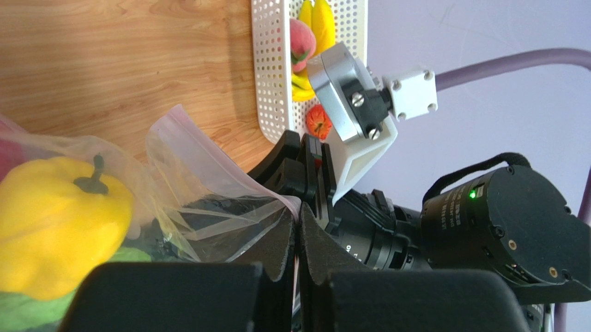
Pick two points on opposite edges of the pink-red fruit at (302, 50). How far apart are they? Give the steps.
Actual size ~ 6.4 cm
Edge pixels: (301, 21), (304, 67)
Size in pixels = sqrt((304 - 301)**2 + (67 - 21)**2) = 46 px
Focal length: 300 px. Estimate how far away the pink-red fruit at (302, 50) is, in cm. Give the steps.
Distance from the camera = focal length * actual size / size in pixels = 300 * 6.4 / 46 = 41.7 cm
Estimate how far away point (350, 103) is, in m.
0.142
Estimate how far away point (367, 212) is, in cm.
19.2
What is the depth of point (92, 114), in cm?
28.9
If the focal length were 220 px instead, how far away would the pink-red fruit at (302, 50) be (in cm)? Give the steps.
Distance from the camera = focal length * actual size / size in pixels = 220 * 6.4 / 46 = 30.6 cm
